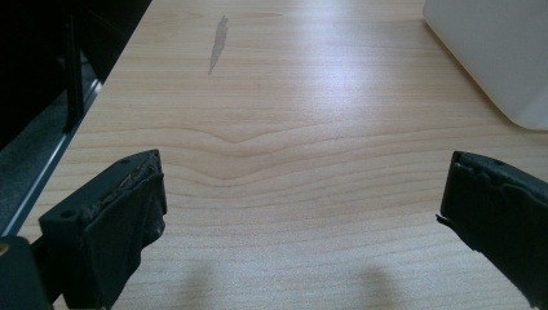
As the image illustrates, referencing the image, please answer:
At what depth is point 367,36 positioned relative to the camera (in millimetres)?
239

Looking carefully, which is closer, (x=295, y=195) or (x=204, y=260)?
(x=204, y=260)

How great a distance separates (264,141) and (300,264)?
0.225 ft

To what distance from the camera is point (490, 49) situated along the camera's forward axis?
6.79 inches

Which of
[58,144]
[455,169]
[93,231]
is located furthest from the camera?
[58,144]

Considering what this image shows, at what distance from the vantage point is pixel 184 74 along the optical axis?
0.19 m

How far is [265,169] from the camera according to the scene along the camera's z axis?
14.1 cm

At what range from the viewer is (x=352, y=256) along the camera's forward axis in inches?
4.46

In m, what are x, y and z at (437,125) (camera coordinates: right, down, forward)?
(0.099, -0.017, 0.167)

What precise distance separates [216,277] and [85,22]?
1.27m

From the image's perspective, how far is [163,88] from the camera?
18.2 cm

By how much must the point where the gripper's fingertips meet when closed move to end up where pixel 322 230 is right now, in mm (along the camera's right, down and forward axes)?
(11, 26, 8)

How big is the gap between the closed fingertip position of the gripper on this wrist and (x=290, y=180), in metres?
0.03

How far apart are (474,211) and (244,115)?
12.3 centimetres

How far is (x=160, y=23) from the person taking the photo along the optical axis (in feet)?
0.79

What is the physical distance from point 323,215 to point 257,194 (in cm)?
3.2

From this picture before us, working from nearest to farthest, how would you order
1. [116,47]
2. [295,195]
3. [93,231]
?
1. [93,231]
2. [295,195]
3. [116,47]

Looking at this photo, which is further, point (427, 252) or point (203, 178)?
point (203, 178)

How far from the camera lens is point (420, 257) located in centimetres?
11.4

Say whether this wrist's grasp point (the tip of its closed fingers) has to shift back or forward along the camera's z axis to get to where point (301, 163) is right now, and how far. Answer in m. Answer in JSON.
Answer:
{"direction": "forward", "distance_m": 0.032}

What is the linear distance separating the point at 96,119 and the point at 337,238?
0.483 ft

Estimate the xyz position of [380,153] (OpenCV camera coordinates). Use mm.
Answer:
(58, -1, 151)

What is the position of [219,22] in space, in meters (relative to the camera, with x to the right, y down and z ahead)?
(-0.048, -0.117, 0.248)

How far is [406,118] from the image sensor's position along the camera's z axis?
170 mm

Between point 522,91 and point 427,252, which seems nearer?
point 427,252

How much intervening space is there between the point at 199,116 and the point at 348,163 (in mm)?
89

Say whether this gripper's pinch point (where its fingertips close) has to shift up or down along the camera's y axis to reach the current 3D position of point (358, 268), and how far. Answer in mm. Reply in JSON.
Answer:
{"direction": "down", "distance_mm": 38}
